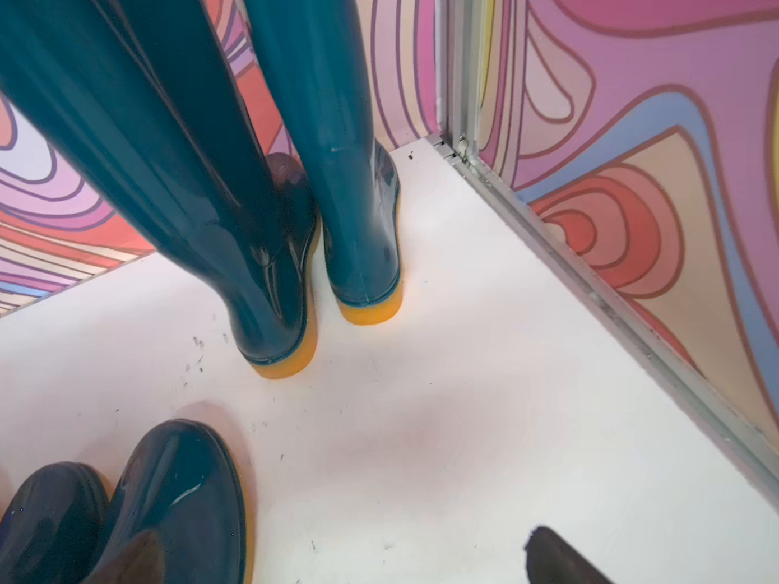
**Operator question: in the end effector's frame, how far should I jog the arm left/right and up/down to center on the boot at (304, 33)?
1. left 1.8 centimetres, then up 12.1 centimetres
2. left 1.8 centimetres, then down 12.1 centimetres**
1

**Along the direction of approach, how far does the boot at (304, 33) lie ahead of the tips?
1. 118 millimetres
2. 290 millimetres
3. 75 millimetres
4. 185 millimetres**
1

